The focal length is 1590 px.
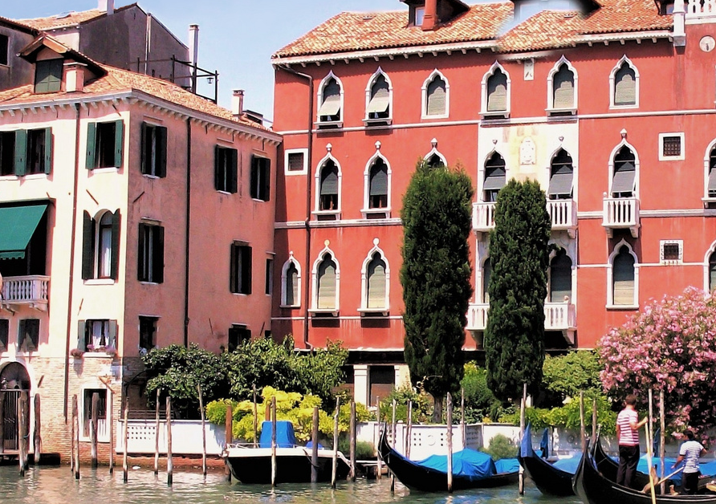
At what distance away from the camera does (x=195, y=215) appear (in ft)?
112

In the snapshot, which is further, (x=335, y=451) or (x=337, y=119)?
(x=337, y=119)

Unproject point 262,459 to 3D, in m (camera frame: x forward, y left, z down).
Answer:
(28.08, 1.68, 3.67)

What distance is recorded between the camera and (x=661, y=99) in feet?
107

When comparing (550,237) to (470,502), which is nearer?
(470,502)

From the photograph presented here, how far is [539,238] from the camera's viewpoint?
101 ft

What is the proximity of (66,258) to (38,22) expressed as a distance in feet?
27.0

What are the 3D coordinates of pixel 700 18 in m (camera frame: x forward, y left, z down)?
(32.18, -6.87, -4.69)

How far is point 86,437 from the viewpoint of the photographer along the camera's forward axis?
3238 cm

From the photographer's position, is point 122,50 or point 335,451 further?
point 122,50

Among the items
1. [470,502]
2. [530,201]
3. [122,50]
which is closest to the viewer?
[470,502]

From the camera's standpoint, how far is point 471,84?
3416 centimetres

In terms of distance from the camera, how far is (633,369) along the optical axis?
28.3m

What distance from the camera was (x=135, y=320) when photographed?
1275 inches

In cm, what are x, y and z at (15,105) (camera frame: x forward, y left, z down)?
(3361, 733, -314)

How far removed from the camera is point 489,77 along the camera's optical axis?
34.0m

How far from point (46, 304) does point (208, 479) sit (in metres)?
5.92

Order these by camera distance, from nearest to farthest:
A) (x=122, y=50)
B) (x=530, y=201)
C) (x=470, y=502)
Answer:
1. (x=470, y=502)
2. (x=530, y=201)
3. (x=122, y=50)

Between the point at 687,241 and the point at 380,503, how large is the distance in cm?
1058

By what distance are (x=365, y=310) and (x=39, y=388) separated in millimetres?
7163

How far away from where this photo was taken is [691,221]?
106ft

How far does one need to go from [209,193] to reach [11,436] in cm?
671

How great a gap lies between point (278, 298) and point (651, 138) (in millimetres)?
9135
